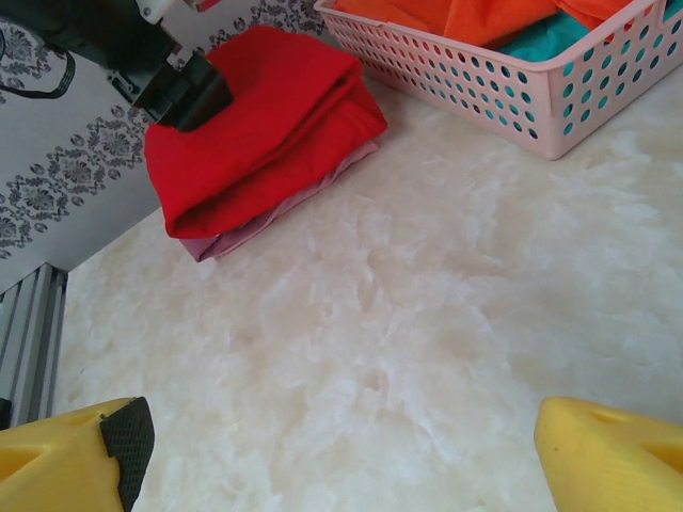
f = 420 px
Can you confirm the jaws are lined up with the pink basket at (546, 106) to within 2 in?
nope
The pink basket — how far ahead of the fingertips along the approach axis, in inches? Leave out the unit.
7.9
